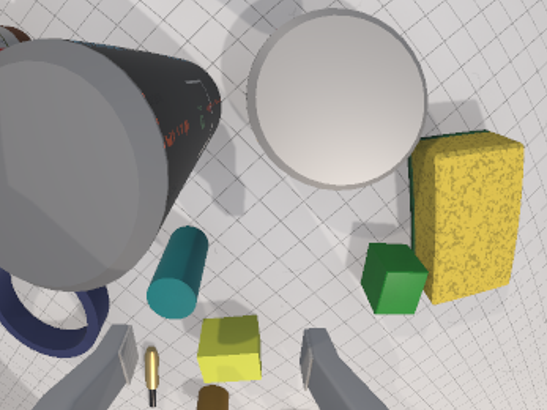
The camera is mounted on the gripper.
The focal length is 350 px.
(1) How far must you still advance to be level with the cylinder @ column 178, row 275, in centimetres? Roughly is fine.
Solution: 3cm.
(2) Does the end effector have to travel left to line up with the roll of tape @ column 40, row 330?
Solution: Yep.
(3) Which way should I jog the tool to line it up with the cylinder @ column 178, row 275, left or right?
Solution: Left.
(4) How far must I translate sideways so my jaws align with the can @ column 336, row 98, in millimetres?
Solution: 50mm to the right.
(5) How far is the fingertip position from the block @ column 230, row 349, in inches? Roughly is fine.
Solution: 3in.
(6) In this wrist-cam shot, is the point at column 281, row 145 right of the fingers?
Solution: Yep.
